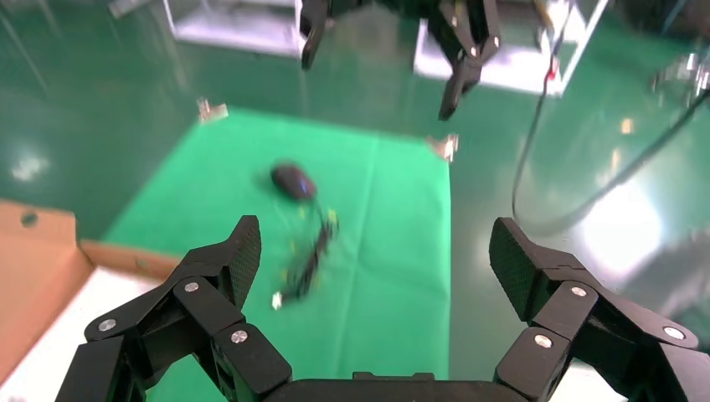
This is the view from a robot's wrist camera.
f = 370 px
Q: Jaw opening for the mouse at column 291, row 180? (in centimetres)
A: Around 5.3 centimetres across.
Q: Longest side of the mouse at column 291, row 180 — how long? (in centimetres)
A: My estimate is 9.2 centimetres.
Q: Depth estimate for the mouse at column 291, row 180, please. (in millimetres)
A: Maybe 656 millimetres.
